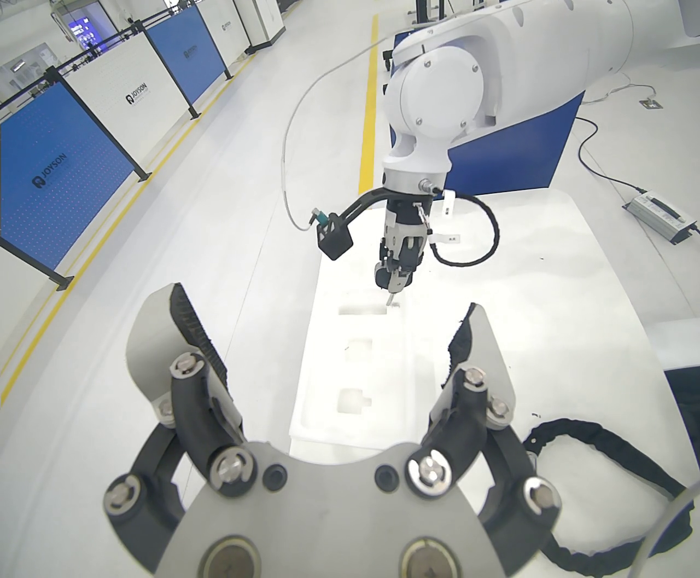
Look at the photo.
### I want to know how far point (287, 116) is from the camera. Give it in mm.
2771 millimeters from the camera.

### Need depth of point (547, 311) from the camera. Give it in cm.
I'd say 45.7 centimeters.

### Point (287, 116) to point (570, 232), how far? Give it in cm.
304.0 centimeters

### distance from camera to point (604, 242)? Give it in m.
It's about 1.129 meters away.

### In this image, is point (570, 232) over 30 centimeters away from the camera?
yes

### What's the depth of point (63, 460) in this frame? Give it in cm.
It's 120.0 centimeters away.

